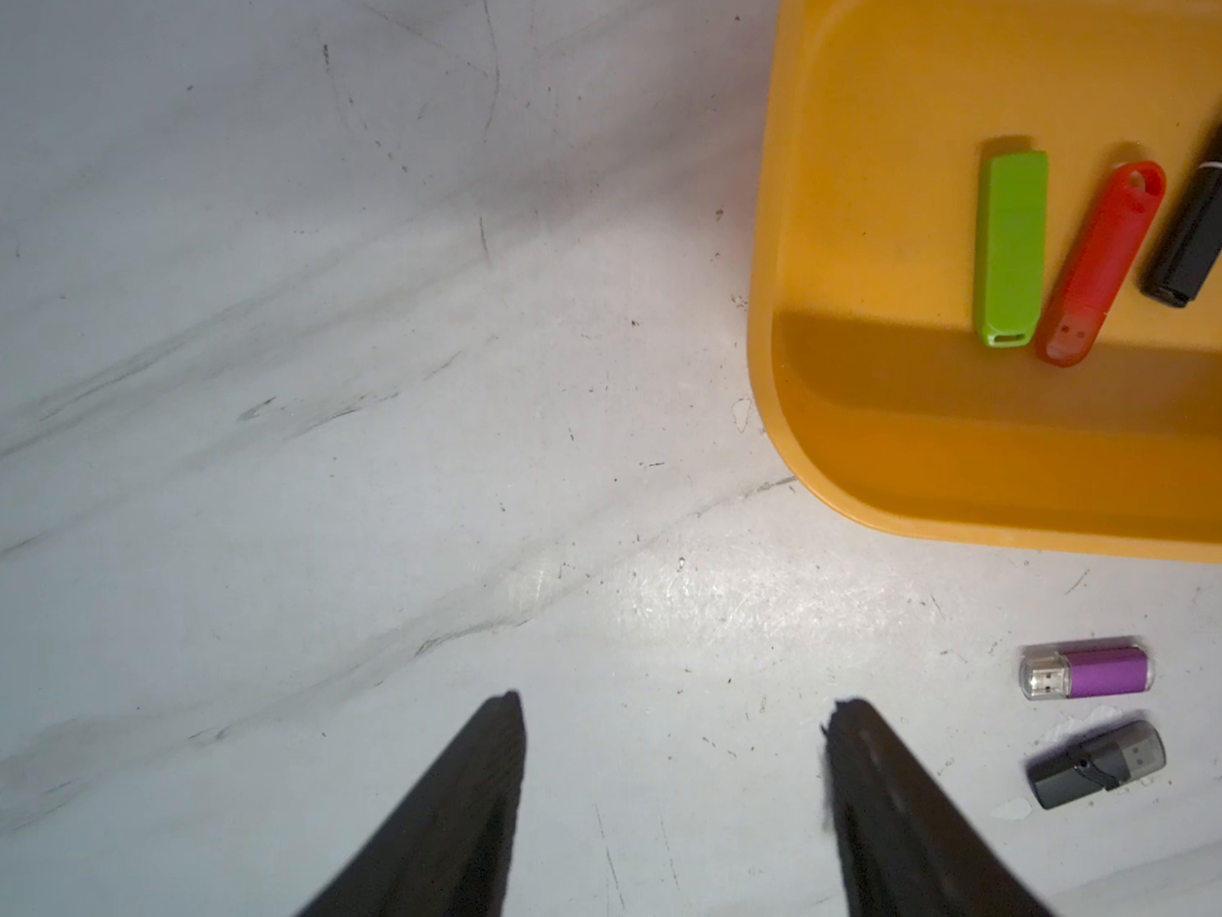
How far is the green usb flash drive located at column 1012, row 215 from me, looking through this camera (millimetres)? Around 181 mm.
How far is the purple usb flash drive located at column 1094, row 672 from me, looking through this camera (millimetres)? Around 221 mm.
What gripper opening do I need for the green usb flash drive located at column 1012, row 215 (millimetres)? Probably around 22 mm.
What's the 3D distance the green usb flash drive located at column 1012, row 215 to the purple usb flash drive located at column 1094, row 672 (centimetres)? Approximately 17.2 cm.
